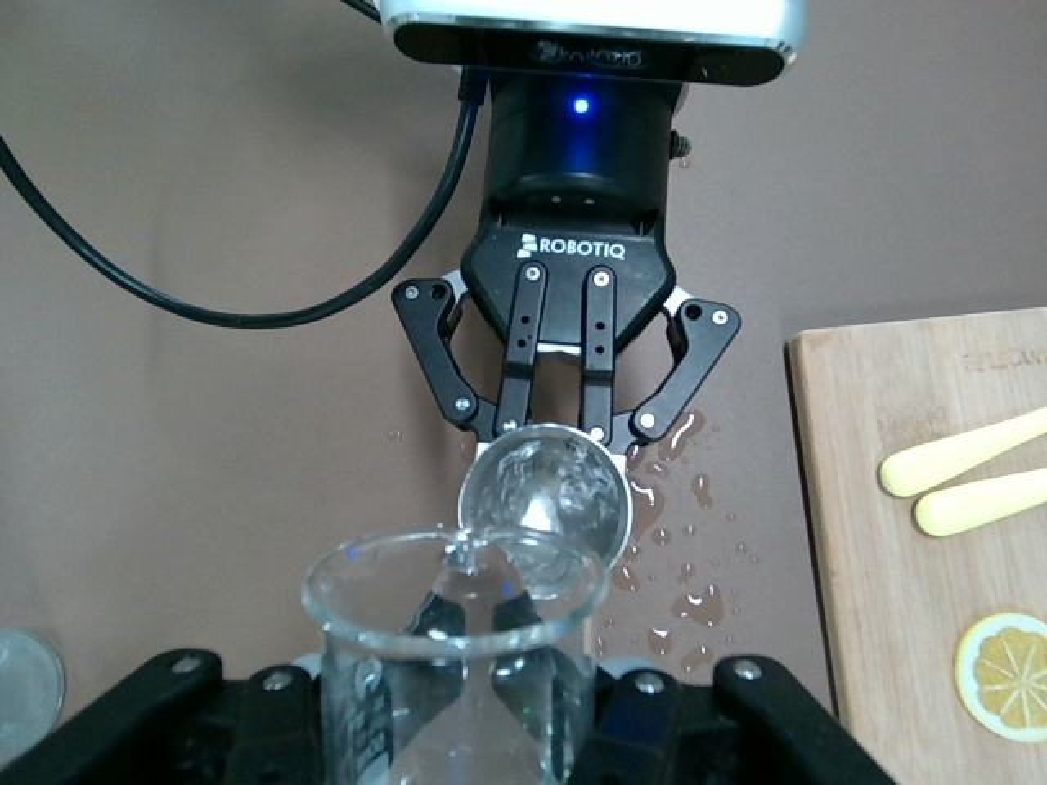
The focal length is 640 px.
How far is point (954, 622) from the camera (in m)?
0.314
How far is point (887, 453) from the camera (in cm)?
32.7
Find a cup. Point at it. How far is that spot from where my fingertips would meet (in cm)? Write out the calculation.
Where the fingertips would meet: pixel (485, 625), depth ≈ 16.4 cm
Cup: pixel (460, 671), depth ≈ 10.3 cm
Ahead = object depth − fingertip depth = 10.3 − 16.4 = -6.1 cm
Right of the fingertips ≈ 0.0 cm
Down from the fingertips ≈ -1.5 cm
Distance = √(ahead² + right² + down²) = √((-6.1)² + 0.0² + (-1.5)²) = 6.3 cm
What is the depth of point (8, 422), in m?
0.387
